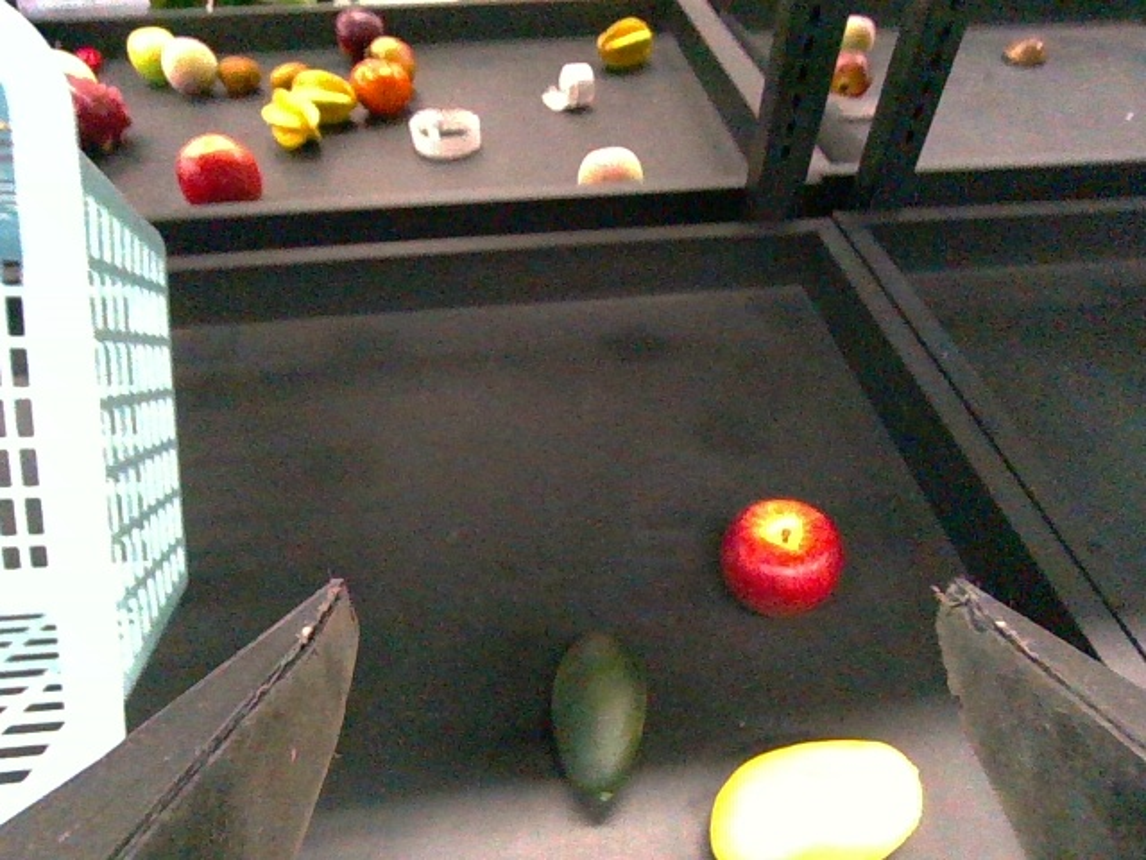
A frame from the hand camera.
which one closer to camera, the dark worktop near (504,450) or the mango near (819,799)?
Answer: mango
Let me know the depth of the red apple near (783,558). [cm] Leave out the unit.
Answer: 47.1
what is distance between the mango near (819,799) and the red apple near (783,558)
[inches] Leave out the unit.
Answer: 5.8
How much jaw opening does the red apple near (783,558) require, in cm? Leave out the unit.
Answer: 8.2
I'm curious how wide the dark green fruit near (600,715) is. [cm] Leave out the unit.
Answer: 5.6
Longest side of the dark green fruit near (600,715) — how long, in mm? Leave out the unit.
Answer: 95
